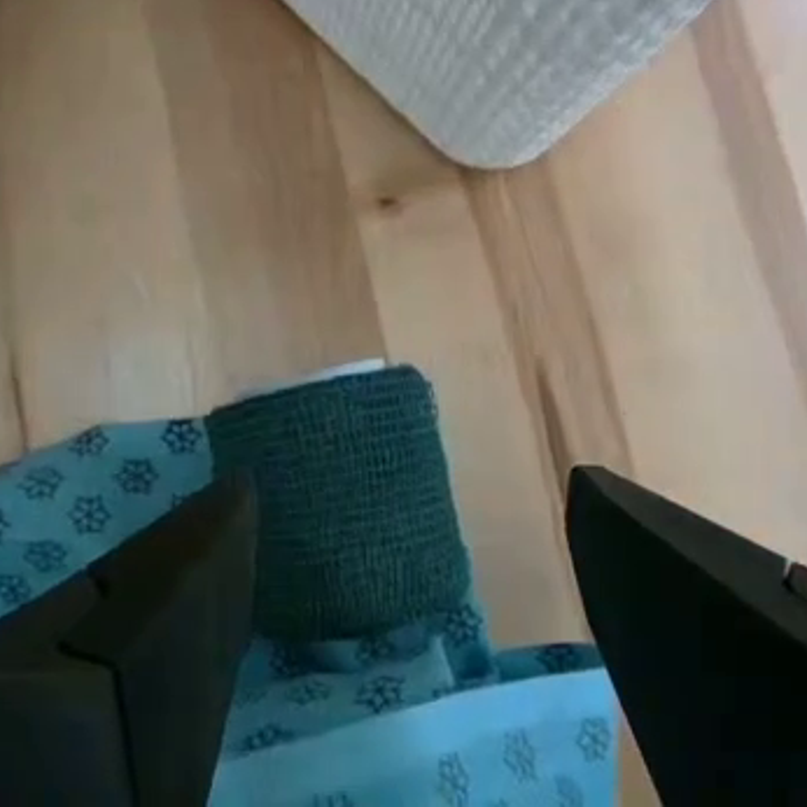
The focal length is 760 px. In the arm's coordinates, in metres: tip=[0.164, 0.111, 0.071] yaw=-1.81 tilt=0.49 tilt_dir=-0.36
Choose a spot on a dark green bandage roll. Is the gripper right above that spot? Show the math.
Dark green bandage roll: at (344, 502)
Where the gripper would land: (389, 505)
Offset right in the picture ≈ -0.009 m
Offset up in the picture ≈ 0.001 m
Picture right, in the arm's axes = (cos(yaw), sin(yaw)) = (cos(-1.81), sin(-1.81)) = (-0.237, -0.972)
Picture up, in the arm's axes = (-sin(yaw), cos(yaw)) = (0.972, -0.237)
Move = offset right × picture right + offset up × picture up = -0.009 × (-0.237, -0.972) + 0.001 × (0.972, -0.237) = (0.003, 0.009) m
Target = tip + move = (0.164, 0.111) + (0.003, 0.009) = (0.167, 0.120) m
Length of the move = √(0.003² + 0.009²) = 0.009 m
Lined up (within 0.02 m)? 0.009 < 0.02, so yes
